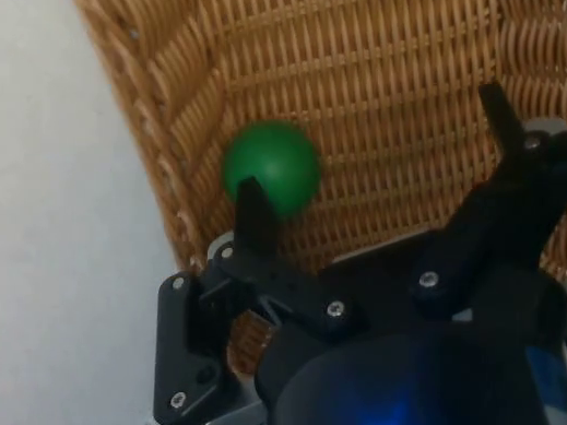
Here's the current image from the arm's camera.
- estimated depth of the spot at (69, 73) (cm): 30.8
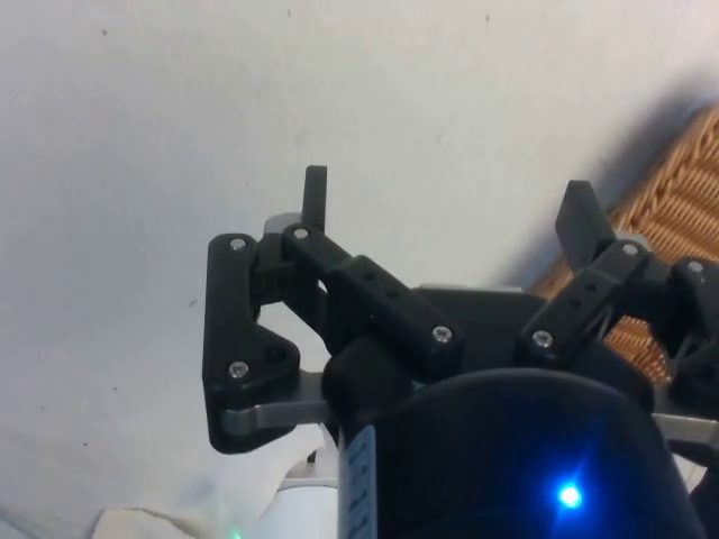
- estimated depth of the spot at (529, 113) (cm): 48.9
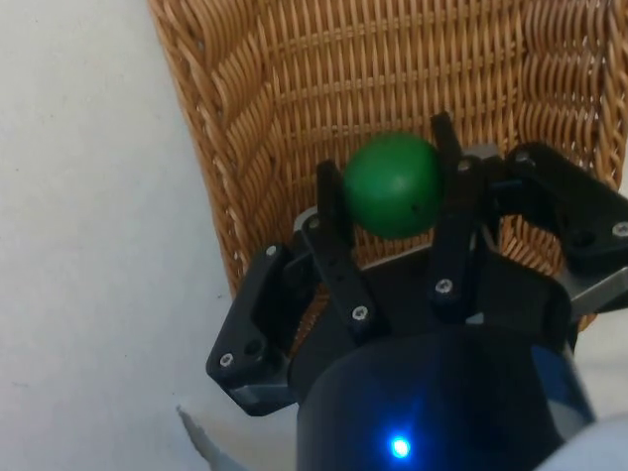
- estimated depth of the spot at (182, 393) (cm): 42.5
